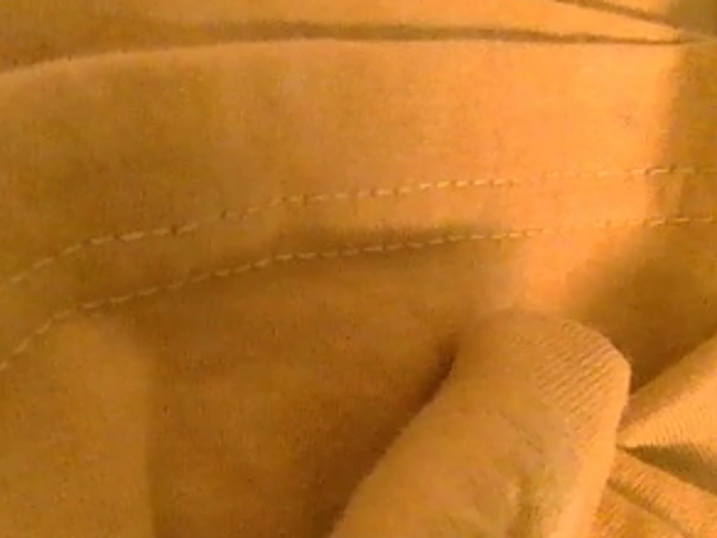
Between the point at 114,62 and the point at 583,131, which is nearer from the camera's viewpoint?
the point at 114,62

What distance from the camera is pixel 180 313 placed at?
0.281 ft

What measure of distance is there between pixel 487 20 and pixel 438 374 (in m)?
0.038

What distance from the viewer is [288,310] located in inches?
3.60

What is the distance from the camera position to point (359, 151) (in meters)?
0.094

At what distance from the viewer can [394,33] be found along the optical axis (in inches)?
3.87

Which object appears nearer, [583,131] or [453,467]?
[453,467]

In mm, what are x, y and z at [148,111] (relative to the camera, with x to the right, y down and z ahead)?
(-17, -13, 79)

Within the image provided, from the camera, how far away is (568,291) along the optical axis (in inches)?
4.37

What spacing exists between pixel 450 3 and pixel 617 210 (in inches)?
1.22

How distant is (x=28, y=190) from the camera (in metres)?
0.074

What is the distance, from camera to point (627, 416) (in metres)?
0.108

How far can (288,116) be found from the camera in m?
0.089

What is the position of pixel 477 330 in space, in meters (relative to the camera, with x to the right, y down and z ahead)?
(0.012, 0.006, 0.100)

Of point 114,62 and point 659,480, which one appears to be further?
point 659,480

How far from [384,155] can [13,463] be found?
0.150 ft

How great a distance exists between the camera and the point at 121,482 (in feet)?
0.257

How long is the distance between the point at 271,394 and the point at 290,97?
0.090 feet

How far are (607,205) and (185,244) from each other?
5.2 cm

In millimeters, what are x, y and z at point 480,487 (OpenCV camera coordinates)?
(10, 19, 82)

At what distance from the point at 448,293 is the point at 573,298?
19mm
